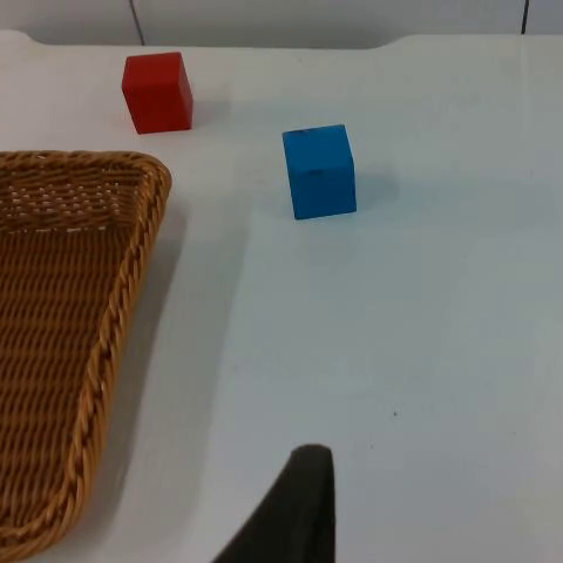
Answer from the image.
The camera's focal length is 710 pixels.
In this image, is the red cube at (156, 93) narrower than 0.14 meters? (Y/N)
Y
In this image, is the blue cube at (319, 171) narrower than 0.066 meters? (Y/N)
Y
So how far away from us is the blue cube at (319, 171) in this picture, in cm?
Depth: 52.6 centimeters.
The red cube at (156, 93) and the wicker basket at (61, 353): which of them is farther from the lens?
the red cube
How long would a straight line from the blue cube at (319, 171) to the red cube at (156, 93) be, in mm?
Just about 189 millimeters.
